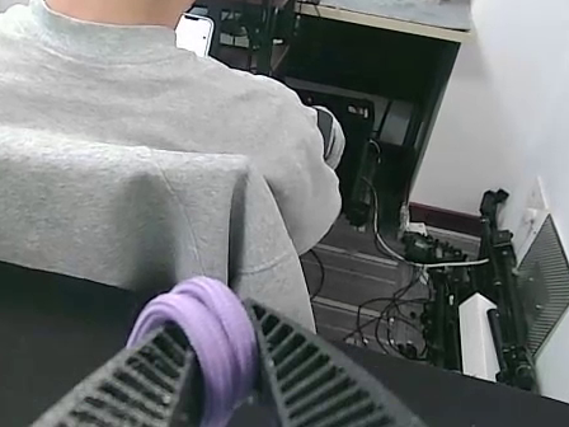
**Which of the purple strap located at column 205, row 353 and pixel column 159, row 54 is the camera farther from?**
Pixel column 159, row 54

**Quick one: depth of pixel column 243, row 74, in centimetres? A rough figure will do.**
59 cm

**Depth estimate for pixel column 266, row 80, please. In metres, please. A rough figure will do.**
0.61 m

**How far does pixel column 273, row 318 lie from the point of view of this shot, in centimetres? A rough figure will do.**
13 cm

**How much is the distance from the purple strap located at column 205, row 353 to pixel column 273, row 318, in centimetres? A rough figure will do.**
2 cm

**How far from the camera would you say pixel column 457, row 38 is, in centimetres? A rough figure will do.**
148 cm

